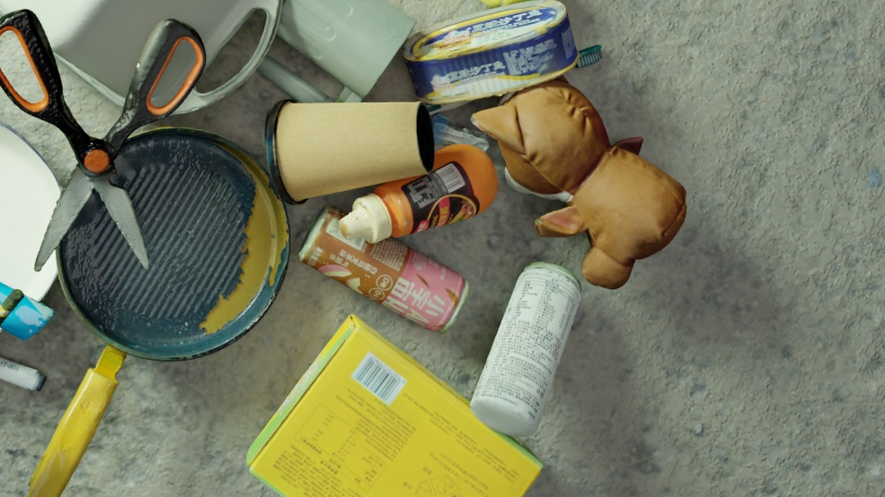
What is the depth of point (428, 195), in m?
0.761
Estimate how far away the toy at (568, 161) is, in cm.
80.5
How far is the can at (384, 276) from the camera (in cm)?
81.3
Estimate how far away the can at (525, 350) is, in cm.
79.1
